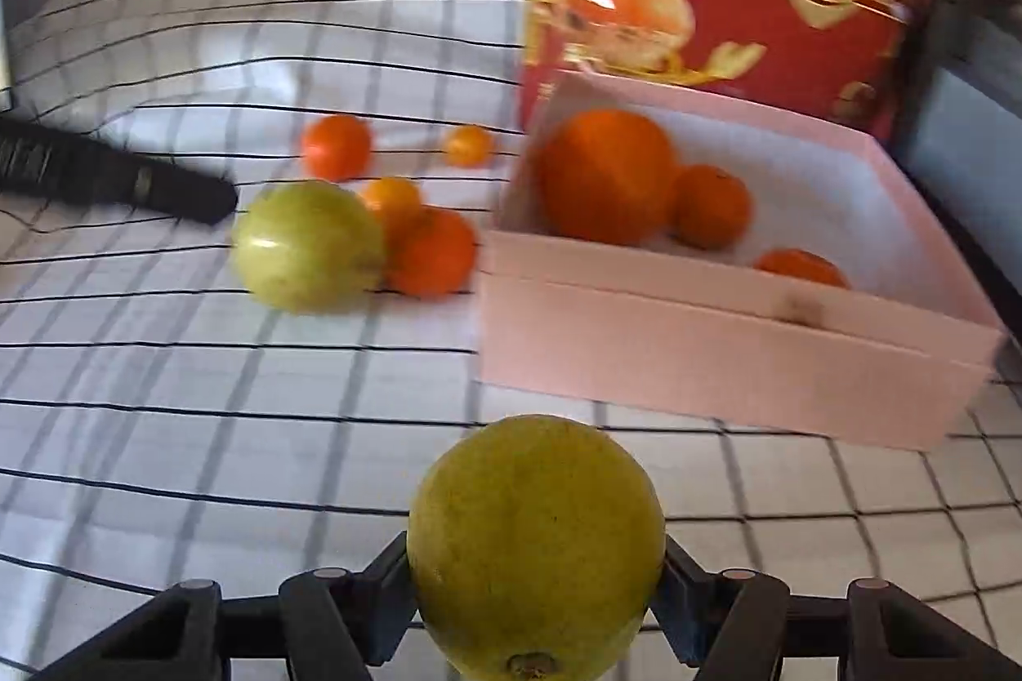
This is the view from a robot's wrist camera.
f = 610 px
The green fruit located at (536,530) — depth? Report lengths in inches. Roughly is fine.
4
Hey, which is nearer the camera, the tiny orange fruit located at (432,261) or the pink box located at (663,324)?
pink box
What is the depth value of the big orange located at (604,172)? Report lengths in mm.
260
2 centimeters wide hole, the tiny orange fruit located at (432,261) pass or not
No
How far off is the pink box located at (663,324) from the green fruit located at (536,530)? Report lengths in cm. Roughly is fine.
12
